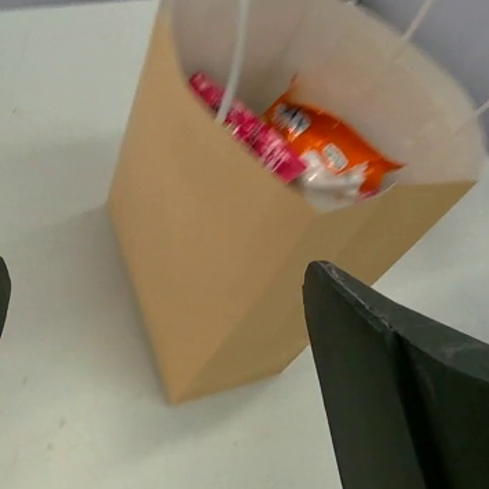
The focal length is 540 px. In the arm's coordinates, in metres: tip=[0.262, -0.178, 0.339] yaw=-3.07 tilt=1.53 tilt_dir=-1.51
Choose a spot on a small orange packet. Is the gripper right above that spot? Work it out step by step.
Small orange packet: at (340, 160)
Spot straight below the gripper: (56, 484)
Error right in the picture ~ 0.160 m
Error up in the picture ~ 0.188 m
Picture right, in the arm's axes = (cos(yaw), sin(yaw)) = (cos(-3.07), sin(-3.07)) = (-0.997, -0.072)
Picture up, in the arm's axes = (-sin(yaw), cos(yaw)) = (0.072, -0.997)
Move = error right * picture right + error up * picture up = 0.160 * (-0.997, -0.072) + 0.188 * (0.072, -0.997) = (-0.146, -0.199) m
Goal = tip + move = (0.262, -0.178) + (-0.146, -0.199) = (0.116, -0.377) m
Distance to move = sqrt((-0.146)**2 + (-0.199)**2) = 0.247 m
Lined up (within 0.02 m)? 0.247 >= 0.02, so no
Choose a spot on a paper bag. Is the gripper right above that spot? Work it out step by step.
Paper bag: at (218, 238)
Spot straight below the gripper: (56, 484)
Error right in the picture ~ 0.062 m
Error up in the picture ~ 0.100 m
Picture right, in the arm's axes = (cos(yaw), sin(yaw)) = (cos(-3.07), sin(-3.07)) = (-0.997, -0.072)
Picture up, in the arm's axes = (-sin(yaw), cos(yaw)) = (0.072, -0.997)
Move = error right * picture right + error up * picture up = 0.062 * (-0.997, -0.072) + 0.100 * (0.072, -0.997) = (-0.055, -0.104) m
Goal = tip + move = (0.262, -0.178) + (-0.055, -0.104) = (0.207, -0.282) m
Distance to move = sqrt((-0.055)**2 + (-0.104)**2) = 0.118 m
Lined up (within 0.02 m)? 0.118 >= 0.02, so no
